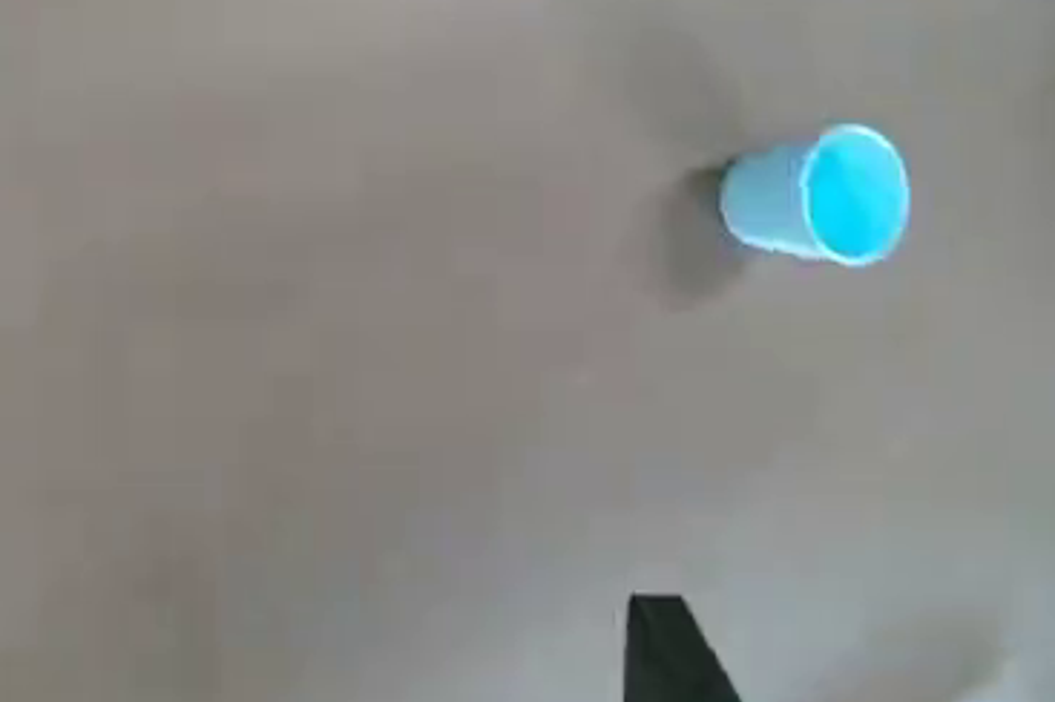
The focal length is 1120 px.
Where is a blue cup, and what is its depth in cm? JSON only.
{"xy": [823, 197], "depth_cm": 64.6}
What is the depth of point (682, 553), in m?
0.69
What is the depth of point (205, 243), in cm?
56.4
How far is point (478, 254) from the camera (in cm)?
62.6
